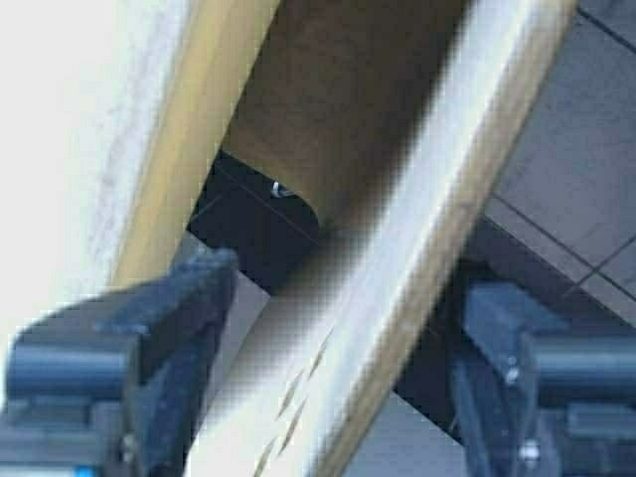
How far away from the viewer does the point at [429, 446] sit in cm? Number only.
106.3
From where this photo was taken, how far away is the point at [425, 384] in cm? Number only.
110.9
From the point at [279, 243], how far is the point at [429, 446] in cm? Number only.
42.2
